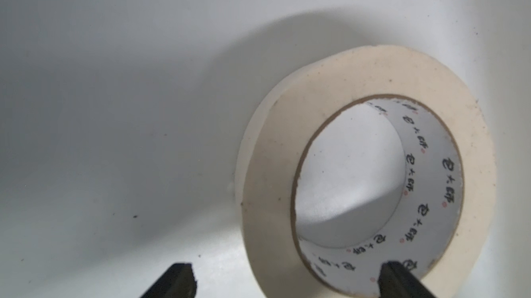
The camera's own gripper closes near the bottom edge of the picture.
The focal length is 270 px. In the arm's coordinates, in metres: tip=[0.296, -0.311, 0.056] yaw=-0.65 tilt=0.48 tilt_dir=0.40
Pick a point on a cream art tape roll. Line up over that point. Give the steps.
Cream art tape roll: pixel (318, 283)
Spot straight below the gripper: (283, 270)
Error right in the image ≈ 0.014 m
Error up in the image ≈ -0.007 m
Image right, in the arm's axes = (cos(yaw), sin(yaw)) = (cos(-0.65), sin(-0.65)) = (0.796, -0.605)
Image up, in the arm's axes = (-sin(yaw), cos(yaw)) = (0.605, 0.796)
Move = error right * image right + error up * image up = 0.014 * (0.796, -0.605) + (-0.007) * (0.605, 0.796) = (0.007, -0.014) m
Target = tip + move = (0.296, -0.311) + (0.007, -0.014) = (0.303, -0.325) m
Length of the move = sqrt(0.007^2 + (-0.014)^2) = 0.016 m
Lined up to begin with (within 0.02 m)? 0.016 < 0.02, so yes
